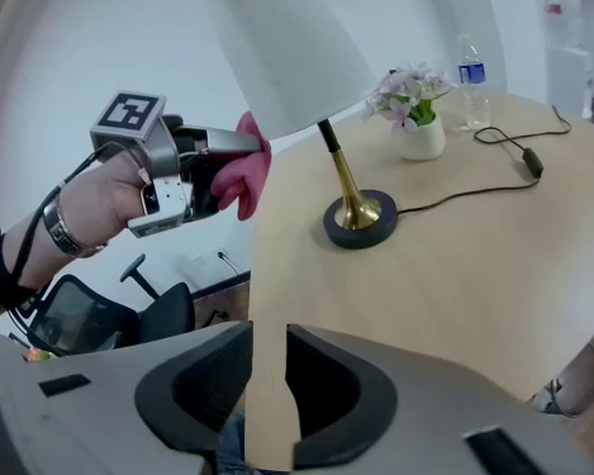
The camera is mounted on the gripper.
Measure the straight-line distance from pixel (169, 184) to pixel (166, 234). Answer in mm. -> 1208
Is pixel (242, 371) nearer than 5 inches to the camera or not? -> yes
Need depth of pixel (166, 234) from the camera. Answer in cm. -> 111
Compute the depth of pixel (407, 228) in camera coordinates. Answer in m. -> 0.29
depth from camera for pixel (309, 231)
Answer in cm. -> 39
